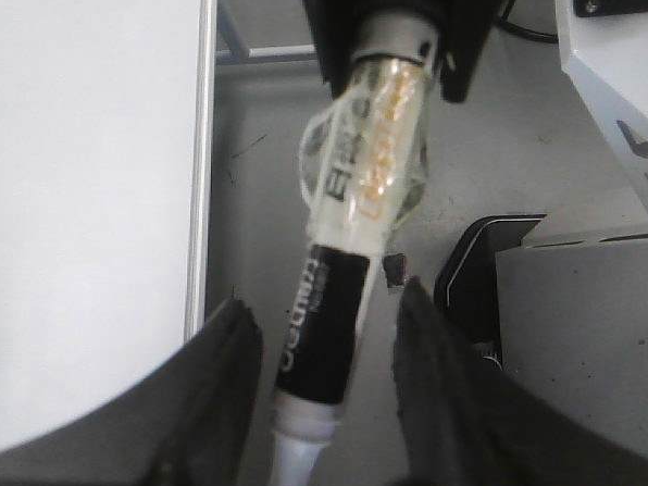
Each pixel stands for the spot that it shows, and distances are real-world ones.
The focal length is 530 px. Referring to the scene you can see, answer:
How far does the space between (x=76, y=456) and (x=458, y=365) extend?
5.9 centimetres

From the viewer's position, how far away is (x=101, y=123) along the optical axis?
0.37 m

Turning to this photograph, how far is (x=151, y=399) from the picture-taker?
0.254 ft

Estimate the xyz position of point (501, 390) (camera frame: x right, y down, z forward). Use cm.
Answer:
(2.7, 2.3, 8.4)

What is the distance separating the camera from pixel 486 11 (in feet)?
0.33

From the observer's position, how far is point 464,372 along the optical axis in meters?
0.09

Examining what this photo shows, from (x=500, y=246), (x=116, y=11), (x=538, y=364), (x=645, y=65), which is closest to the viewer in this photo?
(x=645, y=65)

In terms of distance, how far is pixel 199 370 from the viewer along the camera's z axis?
87 millimetres

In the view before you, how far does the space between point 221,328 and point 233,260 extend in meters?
0.96

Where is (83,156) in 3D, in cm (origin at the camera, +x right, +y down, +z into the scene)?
(-16.1, -5.8, 36.0)

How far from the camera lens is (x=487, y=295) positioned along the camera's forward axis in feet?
2.95

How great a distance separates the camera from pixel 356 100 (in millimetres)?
115

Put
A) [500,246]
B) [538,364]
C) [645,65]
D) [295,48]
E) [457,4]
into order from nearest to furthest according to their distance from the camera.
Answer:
[457,4], [645,65], [538,364], [500,246], [295,48]

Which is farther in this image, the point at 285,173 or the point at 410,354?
the point at 285,173

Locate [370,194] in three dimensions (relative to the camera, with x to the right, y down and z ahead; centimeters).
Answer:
(1.0, -1.0, 11.4)

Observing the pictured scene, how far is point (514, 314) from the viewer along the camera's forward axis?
30.67 inches

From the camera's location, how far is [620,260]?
555 mm

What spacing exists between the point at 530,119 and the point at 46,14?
90.8cm

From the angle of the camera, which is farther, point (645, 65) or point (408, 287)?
point (645, 65)

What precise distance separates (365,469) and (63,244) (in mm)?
768

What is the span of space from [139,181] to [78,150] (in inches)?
1.93

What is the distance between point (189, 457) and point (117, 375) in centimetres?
32.6

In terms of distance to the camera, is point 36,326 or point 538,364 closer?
point 36,326
